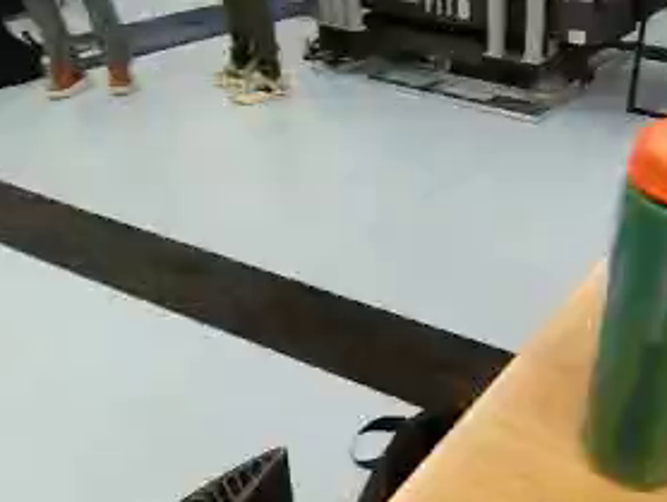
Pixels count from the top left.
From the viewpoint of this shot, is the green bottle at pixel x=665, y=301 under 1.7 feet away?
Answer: yes
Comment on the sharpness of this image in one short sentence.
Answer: The image is soft and somewhat blurry, with little fine detail.
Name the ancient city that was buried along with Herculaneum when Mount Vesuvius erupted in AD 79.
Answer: Pompeii
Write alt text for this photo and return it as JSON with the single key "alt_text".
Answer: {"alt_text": "A pale floor crossed by a dark stripe, with a green bottle on a wooden surface at the right and people's legs in the background."}
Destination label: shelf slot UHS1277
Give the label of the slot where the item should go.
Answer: The item should go to shelf slot UHS1277.
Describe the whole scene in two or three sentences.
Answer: The view looks down across a pale floor with a wide dark stripe running diagonally over it. A green bottle with an orange lid stands on a light wooden surface at the right. In the background are the lower legs and shoes of two people, next to some dark equipment with grey uprights.
